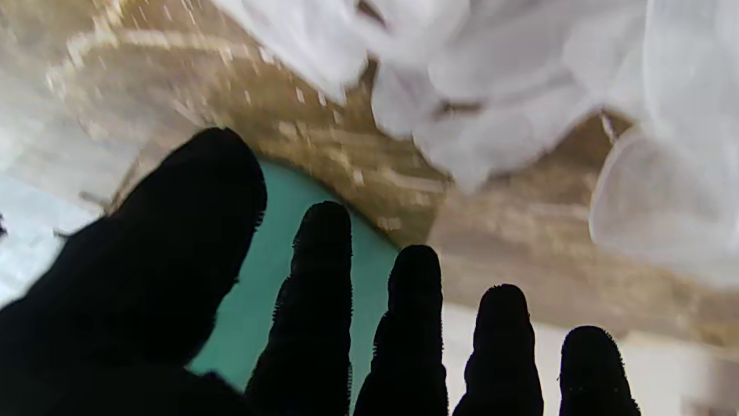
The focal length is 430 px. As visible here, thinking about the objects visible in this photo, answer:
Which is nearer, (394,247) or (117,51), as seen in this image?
(117,51)

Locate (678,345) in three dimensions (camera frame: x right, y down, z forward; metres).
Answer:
(0.332, 0.147, 0.453)

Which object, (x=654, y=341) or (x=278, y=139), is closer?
(x=278, y=139)

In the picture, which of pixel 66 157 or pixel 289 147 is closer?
pixel 289 147

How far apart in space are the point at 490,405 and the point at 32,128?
507 mm

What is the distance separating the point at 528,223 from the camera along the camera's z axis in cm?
26.6

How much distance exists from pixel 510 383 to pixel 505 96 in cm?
9.7

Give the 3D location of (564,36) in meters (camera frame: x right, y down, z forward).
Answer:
(0.057, -0.050, 0.124)

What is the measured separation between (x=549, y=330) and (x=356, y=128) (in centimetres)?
41.2

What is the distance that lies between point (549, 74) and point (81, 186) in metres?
0.675

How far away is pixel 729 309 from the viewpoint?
0.290 meters

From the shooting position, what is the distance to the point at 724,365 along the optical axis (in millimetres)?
427

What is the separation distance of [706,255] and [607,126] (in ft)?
0.215

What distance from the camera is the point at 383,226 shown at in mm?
360

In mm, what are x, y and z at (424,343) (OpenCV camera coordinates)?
(14, 35, 111)

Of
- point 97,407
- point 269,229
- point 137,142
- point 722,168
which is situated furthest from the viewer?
point 137,142

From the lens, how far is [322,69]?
0.175 metres

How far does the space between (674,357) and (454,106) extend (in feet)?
1.470

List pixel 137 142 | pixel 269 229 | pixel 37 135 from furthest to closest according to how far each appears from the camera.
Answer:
1. pixel 37 135
2. pixel 137 142
3. pixel 269 229

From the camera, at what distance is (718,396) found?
0.417m

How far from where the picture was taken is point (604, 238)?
146mm

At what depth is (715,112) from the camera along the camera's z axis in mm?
105

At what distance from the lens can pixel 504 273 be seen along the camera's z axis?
0.373 m
